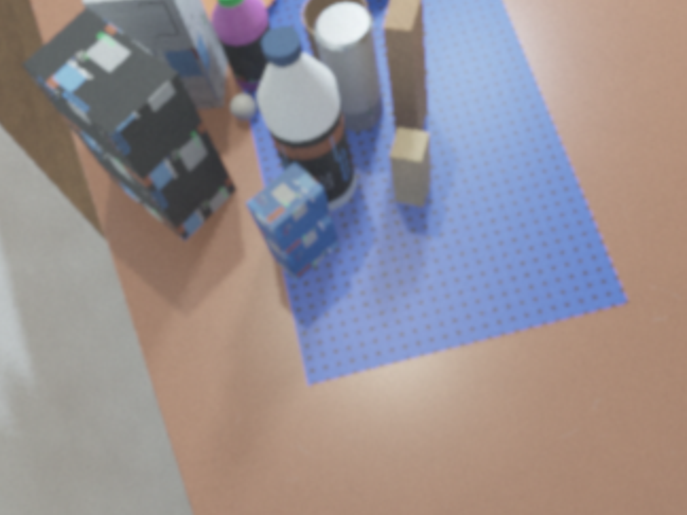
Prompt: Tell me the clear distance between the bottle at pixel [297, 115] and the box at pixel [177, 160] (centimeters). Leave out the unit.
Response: 5.7

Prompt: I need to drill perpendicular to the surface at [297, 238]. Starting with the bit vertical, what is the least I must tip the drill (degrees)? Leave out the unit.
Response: 90

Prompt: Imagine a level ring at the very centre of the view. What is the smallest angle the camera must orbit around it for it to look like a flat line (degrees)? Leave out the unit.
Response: 64

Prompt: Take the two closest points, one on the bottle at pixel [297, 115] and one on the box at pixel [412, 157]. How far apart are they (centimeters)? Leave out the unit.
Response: 4.3

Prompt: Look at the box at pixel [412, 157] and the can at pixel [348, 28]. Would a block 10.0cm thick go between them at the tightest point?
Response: No.

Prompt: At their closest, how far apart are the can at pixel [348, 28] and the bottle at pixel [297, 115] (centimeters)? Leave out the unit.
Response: 2.9

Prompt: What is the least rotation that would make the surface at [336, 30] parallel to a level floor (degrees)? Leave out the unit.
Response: 1

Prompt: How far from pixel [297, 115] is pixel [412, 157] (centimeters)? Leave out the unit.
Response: 11.6

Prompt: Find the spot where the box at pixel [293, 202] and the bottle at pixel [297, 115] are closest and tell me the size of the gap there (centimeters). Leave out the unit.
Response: 1.0

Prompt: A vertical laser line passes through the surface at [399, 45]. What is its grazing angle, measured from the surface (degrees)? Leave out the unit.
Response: 0

